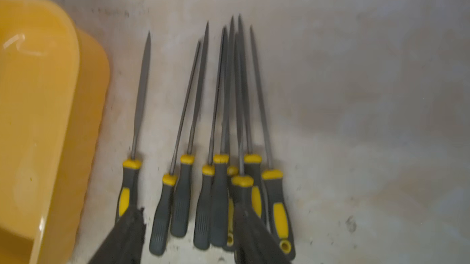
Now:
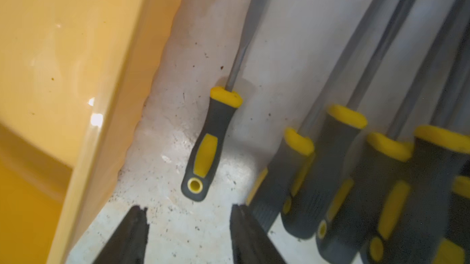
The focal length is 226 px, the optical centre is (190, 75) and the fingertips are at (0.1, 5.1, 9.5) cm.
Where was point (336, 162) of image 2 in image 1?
[185, 185]
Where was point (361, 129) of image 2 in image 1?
[192, 164]
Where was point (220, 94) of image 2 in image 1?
[127, 163]
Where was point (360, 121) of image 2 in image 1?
[191, 160]
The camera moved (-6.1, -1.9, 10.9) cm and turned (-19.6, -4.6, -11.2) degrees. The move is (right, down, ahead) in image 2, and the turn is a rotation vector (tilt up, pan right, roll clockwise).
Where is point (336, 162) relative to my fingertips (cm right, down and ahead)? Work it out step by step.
In image 1: (185, 185)
Lens distortion: small
Corrected for the turn = (185, 185) rotated by (19.6, 4.6, 11.2) degrees = (191, 99)
Parallax in x = 191 - 336 = -145 px
Pixels from centre = 191 - 190 = 1 px
Depth = (focal length * move right - pixels from centre * move ahead) / parallax = (226 * (-6.1) - 1 * 10.9) / (-145) = (-1378.6 - 10.9) / (-145) = -1389.5 / (-145) = 9.6 cm
Right of the camera ≈ 6.2 cm
Down from the camera ≈ 3.5 cm
Offset = (right, down, depth) - fingertips = (6.2, 3.5, 9.6) - (0.1, 5.1, 9.5) = (6.1, -1.6, 0.1) cm
Between the fingers? no
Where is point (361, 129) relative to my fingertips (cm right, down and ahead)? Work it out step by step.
In image 1: (192, 164)
Lens distortion: small
Corrected for the turn = (192, 164) rotated by (19.6, 4.6, 11.2) degrees = (201, 83)
Parallax in x = 201 - 361 = -160 px
Pixels from centre = 201 - 190 = 11 px
Depth = (focal length * move right - pixels from centre * move ahead) / parallax = (226 * (-6.1) - 11 * 10.9) / (-160) = (-1378.6 - 119.9) / (-160) = -1498.5 / (-160) = 9.4 cm
Right of the camera = (x - centre x) * depth / focal length = (361 - 190) * 9.4 / 226 = 7.1 cm
Down from the camera = (y - centre y) * depth / focal length = (129 - 75) * 9.4 / 226 = 2.2 cm
Offset = (right, down, depth) - fingertips = (7.1, 2.2, 9.4) - (0.1, 5.1, 9.5) = (7.0, -2.9, -0.1) cm
Between the fingers? no
